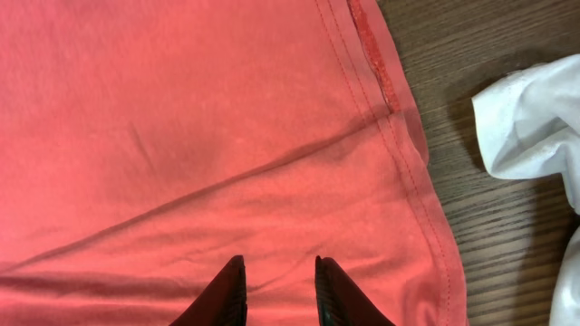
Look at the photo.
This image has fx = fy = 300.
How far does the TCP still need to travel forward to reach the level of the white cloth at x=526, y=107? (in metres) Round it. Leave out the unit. 0.08
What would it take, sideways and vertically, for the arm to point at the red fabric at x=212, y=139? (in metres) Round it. left by 0.05, then up by 0.01
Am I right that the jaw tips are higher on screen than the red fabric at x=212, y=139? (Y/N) N.
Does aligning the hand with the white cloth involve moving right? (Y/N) Y.
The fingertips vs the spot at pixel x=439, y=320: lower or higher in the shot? Higher.
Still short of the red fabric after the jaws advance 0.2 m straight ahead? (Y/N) N.
